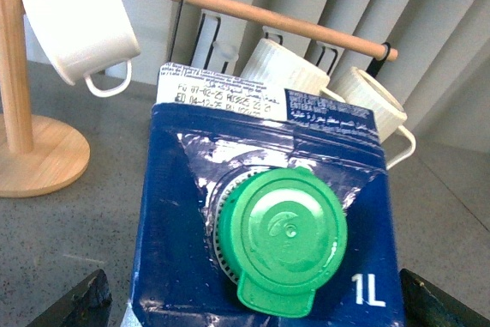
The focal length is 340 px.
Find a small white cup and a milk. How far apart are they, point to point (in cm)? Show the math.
Small white cup: at (83, 31), depth ~ 25.2 cm
Milk: at (266, 250), depth ~ 7.3 cm
Difference in the image plane ~ 17.5 cm
Depth difference = 25.2 - 7.3 = 17.9 cm
Distance = sqrt(difference in the image plane**2 + depth difference**2) = sqrt(17.5**2 + 17.9**2) = 25.0 cm
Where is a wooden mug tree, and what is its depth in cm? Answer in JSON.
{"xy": [14, 121], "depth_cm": 30.5}
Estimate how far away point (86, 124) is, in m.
0.414
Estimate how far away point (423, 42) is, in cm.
54.3
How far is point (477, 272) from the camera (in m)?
0.416
